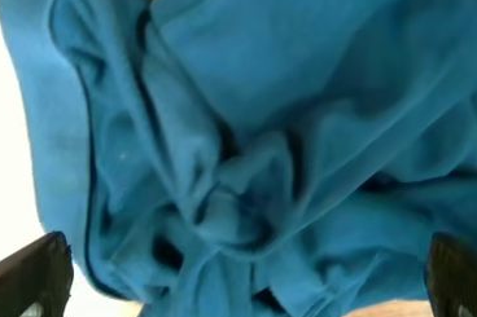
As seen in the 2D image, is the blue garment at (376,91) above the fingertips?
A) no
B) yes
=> B)
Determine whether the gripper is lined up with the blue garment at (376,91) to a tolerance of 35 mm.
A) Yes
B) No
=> B)
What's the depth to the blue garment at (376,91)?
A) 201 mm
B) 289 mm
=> A)
